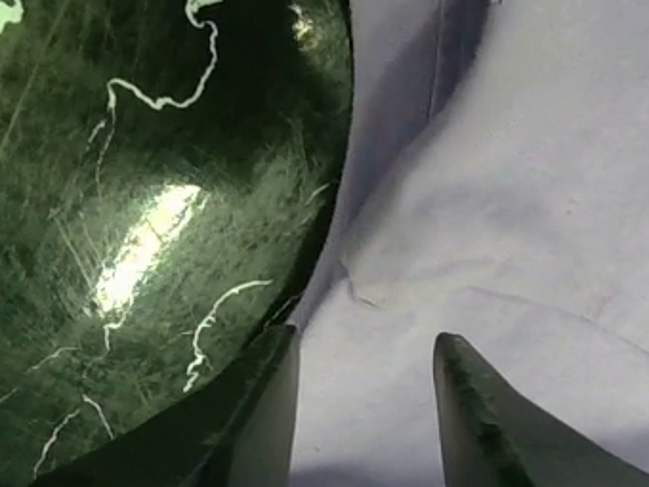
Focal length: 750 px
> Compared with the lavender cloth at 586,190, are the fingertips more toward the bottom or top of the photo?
The fingertips are nearer the bottom of the photo than the lavender cloth at 586,190.
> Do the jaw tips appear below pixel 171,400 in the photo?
No.
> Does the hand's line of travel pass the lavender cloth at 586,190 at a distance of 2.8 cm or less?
No
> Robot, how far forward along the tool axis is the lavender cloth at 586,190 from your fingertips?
Something like 0.051 m.
